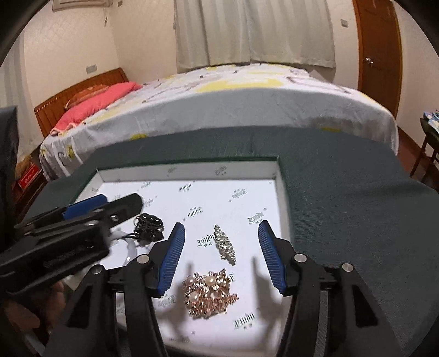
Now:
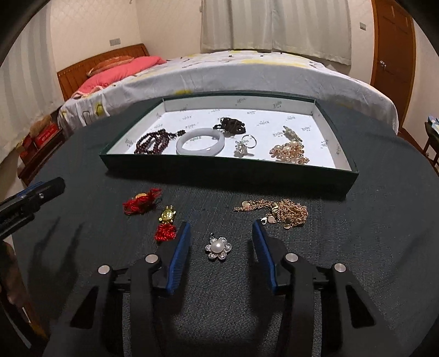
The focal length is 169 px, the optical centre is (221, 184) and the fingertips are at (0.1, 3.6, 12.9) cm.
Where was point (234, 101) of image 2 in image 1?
[165, 172]
